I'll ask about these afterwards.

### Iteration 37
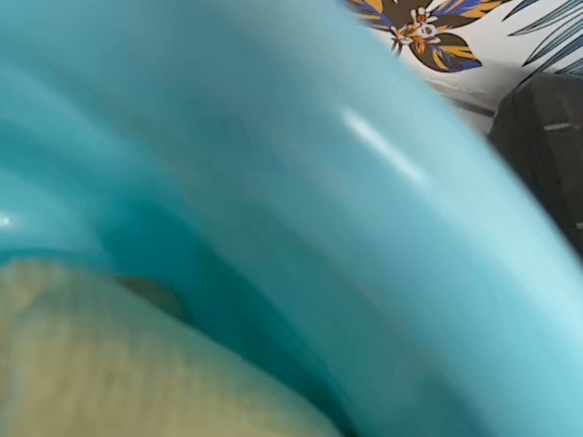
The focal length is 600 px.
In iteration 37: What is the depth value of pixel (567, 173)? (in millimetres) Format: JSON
{"estimate_mm": 347}
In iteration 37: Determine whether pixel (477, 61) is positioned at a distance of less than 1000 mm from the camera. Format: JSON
{"estimate": true}

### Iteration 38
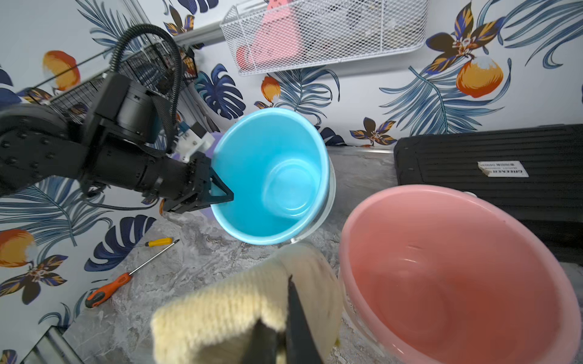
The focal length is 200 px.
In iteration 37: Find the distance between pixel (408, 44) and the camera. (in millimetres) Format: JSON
{"estimate_mm": 472}
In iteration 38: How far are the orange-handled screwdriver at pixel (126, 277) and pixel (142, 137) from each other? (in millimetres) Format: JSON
{"estimate_mm": 522}
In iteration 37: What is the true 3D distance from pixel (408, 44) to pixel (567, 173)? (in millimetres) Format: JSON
{"estimate_mm": 179}
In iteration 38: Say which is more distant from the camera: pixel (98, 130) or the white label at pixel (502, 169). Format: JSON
{"estimate": "white label at pixel (502, 169)"}
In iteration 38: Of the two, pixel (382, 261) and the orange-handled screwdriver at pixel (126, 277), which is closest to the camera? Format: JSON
{"estimate": "pixel (382, 261)"}
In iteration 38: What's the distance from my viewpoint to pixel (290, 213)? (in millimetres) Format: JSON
{"estimate_mm": 406}
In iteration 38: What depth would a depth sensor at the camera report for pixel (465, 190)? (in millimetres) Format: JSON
{"estimate_mm": 393}
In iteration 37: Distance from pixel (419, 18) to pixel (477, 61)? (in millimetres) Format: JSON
{"estimate_mm": 63}
